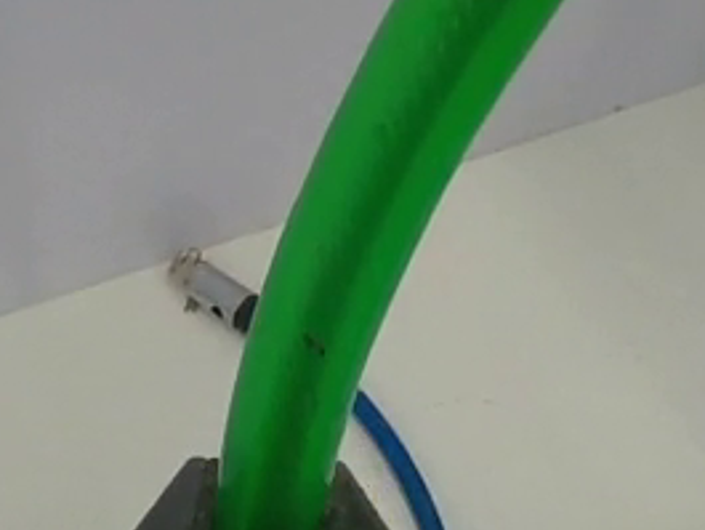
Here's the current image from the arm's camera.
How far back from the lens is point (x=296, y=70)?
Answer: Estimated at 59.2 cm.
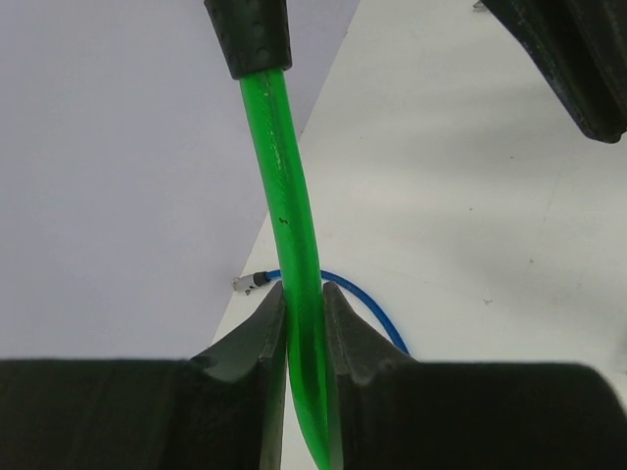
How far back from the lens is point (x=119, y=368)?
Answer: Estimated at 3.4 cm.
